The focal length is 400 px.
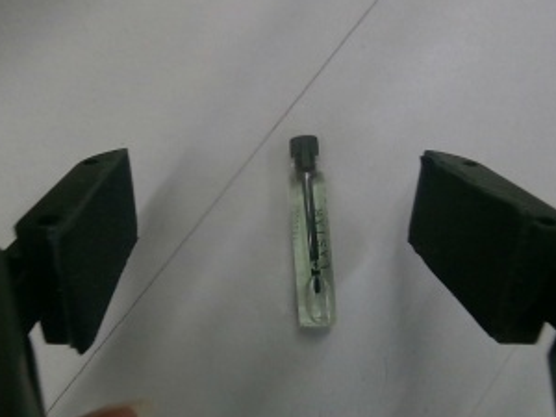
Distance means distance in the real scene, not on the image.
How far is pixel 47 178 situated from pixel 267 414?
91 millimetres

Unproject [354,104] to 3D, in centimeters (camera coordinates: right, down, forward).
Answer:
(2.3, -3.2, 12.5)

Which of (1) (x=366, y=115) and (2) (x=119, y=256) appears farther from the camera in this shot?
(1) (x=366, y=115)

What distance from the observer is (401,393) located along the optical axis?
11.3 cm

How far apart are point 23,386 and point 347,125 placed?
0.105 meters

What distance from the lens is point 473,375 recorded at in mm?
116

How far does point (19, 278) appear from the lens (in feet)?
0.220

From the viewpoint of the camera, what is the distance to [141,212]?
0.372ft

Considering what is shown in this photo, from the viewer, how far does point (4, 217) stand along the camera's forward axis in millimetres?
109

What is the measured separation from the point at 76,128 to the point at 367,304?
9.9 cm

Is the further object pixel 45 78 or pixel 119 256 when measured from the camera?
pixel 45 78

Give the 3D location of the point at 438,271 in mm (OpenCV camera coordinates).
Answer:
(37, 15, 96)

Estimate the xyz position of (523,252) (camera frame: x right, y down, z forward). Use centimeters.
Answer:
(4.3, 0.8, 7.4)

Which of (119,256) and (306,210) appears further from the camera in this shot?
(306,210)

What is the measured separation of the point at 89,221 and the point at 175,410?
0.061 metres

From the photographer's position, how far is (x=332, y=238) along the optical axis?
11.8cm

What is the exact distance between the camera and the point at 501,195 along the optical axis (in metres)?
0.078

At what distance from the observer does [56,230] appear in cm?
6.6

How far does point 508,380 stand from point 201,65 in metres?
0.128

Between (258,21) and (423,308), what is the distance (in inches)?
3.93

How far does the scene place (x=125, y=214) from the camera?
0.304 feet
